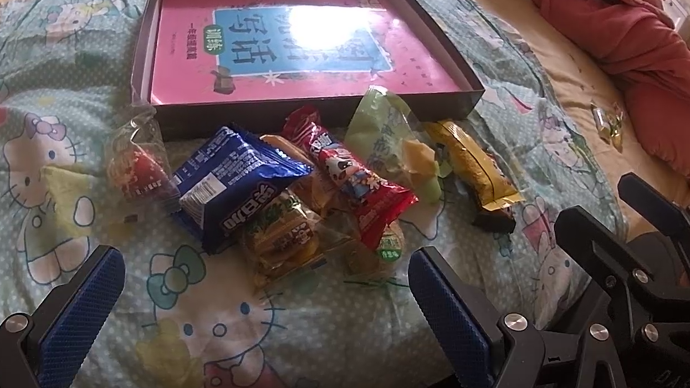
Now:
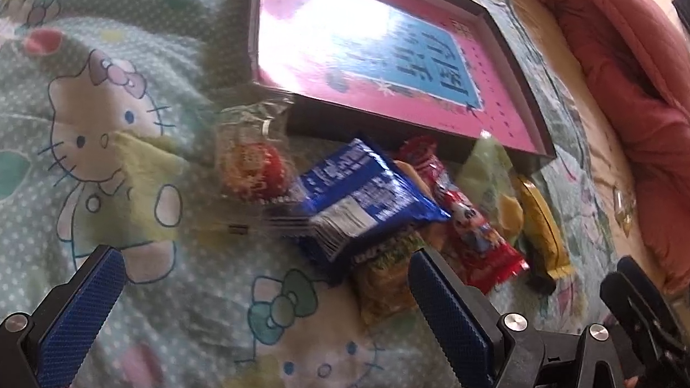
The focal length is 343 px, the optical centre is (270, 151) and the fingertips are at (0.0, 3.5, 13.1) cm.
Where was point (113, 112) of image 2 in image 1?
[41, 154]
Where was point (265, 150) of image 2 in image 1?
[135, 152]
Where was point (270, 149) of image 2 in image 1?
[138, 150]
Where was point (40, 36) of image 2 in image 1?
out of view
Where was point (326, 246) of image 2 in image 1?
[195, 218]
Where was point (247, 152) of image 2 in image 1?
[122, 157]
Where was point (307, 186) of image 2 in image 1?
[181, 174]
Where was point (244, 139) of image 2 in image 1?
[119, 148]
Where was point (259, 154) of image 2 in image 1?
[129, 156]
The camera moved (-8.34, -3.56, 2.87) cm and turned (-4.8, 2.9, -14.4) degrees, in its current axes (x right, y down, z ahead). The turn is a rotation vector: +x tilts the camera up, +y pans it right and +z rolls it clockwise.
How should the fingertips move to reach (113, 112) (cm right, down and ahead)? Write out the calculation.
In image 1: (41, 154)
Lens distortion: too large to triangulate
Estimated depth ~ 17.0 cm
Right of the camera ~ -8.4 cm
Down from the camera ~ -2.1 cm
From the fingertips = (right, down, depth) - fingertips = (-8.4, -2.1, 17.0) - (0.0, 3.5, 13.1) = (-8.4, -5.6, 3.9) cm
Would closing now pinch that exact spot? no
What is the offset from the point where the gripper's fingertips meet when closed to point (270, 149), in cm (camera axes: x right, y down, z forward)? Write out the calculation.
In image 1: (138, 150)
Lens distortion: small
Without the rotation = (138, 150) rotated by (4.8, -2.9, 14.4) degrees = (125, 85)
Shift in x = 125 - 270 = -145 px
Pixels from centre = 125 - 270 = -145 px
Depth = (focal length * move right - pixels from centre * move ahead) / shift = (343 * (-8.34) - (-145) * 2.87) / (-145) = (-2860.62 - (-416.15)) / (-145) = -2444.47 / (-145) = 16.9 cm
Right of the camera = (x - centre x) * depth / focal length = (270 - 270) * 16.9 / 343 = 0.0 cm
Down from the camera = (y - centre y) * depth / focal length = (149 - 151) * 16.9 / 343 = -0.1 cm
From the fingertips = (right, down, depth) - fingertips = (0.0, -0.1, 16.9) - (0.0, 3.5, 13.1) = (0.0, -3.6, 3.8) cm
Would closing now pinch that exact spot? no
